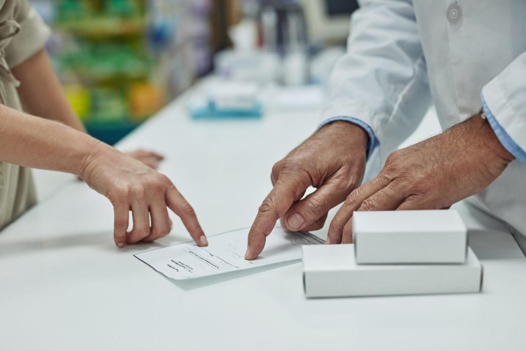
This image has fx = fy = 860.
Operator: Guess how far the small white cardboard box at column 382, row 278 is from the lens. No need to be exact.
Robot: 80 cm
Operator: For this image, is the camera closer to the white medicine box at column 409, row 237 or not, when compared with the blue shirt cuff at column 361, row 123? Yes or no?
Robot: yes
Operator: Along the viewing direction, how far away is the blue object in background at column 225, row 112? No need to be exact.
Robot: 172 cm
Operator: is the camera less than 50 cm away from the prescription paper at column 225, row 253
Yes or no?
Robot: no
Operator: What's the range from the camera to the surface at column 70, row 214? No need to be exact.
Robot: 110 cm
